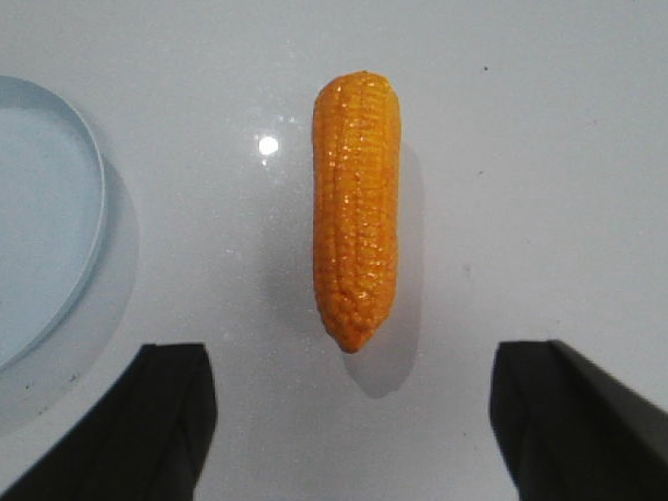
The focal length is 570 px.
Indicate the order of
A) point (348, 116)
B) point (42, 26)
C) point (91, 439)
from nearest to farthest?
point (91, 439), point (348, 116), point (42, 26)

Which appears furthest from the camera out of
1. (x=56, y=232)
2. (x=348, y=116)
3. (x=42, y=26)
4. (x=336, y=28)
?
(x=42, y=26)

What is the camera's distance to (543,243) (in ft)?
0.928

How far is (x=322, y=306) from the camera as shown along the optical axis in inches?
9.99

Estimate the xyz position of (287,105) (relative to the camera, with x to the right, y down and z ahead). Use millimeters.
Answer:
(-26, -83, 327)

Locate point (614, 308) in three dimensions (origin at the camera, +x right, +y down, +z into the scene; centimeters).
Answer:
(13.0, 2.7, 26.9)

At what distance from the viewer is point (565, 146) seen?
299 mm

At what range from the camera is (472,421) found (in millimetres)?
260

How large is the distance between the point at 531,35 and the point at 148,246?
9.56 inches

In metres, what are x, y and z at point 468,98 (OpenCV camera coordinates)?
(0.074, -0.084, 0.315)

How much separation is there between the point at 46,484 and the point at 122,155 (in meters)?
0.279

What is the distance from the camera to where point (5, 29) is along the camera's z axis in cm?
37.2

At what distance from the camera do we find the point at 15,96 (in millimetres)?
342

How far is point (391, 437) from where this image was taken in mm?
262

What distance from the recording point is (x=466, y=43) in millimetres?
327

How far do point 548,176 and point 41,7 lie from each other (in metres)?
0.334

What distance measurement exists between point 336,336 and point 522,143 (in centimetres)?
14.5

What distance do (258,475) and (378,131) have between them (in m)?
0.165

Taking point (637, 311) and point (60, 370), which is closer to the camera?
point (637, 311)

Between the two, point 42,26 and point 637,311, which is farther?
point 42,26

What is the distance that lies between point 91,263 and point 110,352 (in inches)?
1.86

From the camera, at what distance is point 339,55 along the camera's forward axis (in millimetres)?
335

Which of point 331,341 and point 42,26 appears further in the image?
point 42,26
